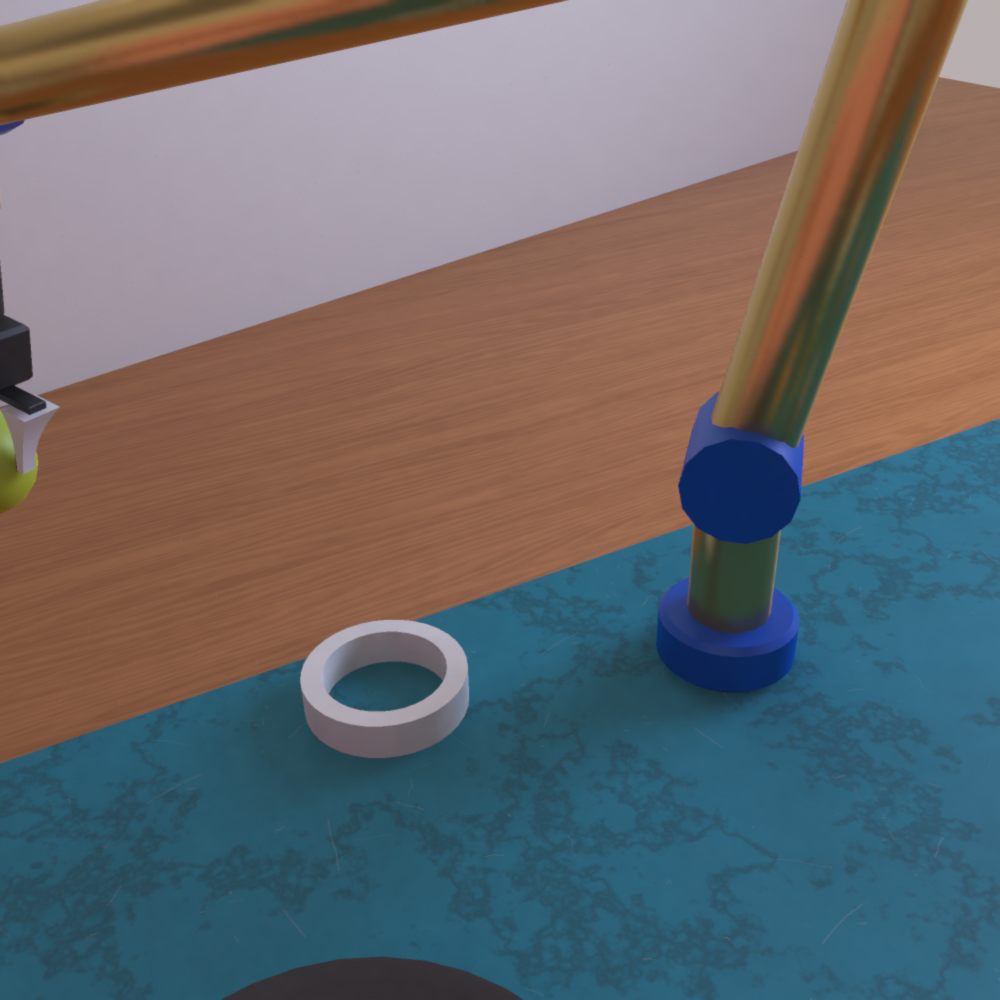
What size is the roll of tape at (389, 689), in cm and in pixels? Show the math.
Actual size ≈ 9.9 cm
Edge pixels: (301, 689), (468, 689)
Size in pixels = 468 − 301 = 167 px
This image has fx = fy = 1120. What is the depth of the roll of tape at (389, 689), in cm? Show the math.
Depth = focal length × actual size ÷ size in pixels = 1120 × 9.9 ÷ 167 = 66.4 cm
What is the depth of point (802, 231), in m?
0.555
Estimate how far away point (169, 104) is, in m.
2.522
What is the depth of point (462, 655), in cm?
68.6
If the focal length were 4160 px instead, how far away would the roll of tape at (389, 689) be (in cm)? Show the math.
Depth = focal length × actual size ÷ size in pixels = 4160 × 9.9 ÷ 167 = 246.6 cm
